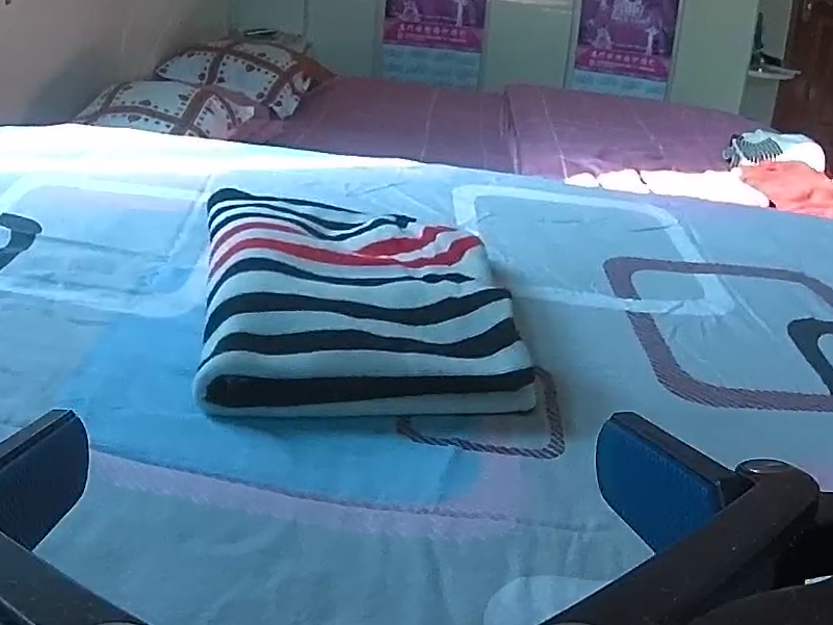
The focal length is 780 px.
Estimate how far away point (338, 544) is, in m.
0.379
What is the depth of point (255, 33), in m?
2.794
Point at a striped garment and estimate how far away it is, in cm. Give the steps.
Position in the image: (331, 308)
Opposite edges: (208, 299), (514, 323)
Size in the image = √((514 − 208)² + (323 − 299)²) = 307 px
Physical size ≈ 20.1 cm
Depth = focal length × physical size / size in the image = 780 × 20.1 / 307 = 51.1 cm
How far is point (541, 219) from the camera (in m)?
0.805
